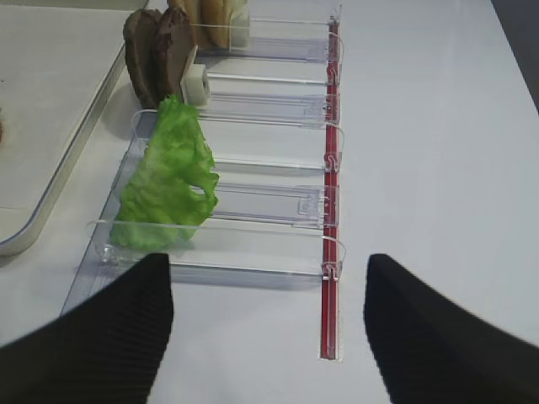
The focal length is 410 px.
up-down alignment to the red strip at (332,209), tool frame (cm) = 7.2 down
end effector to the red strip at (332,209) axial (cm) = 20.3
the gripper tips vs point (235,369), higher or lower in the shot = higher
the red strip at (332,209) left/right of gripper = right
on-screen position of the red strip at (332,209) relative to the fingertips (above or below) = above
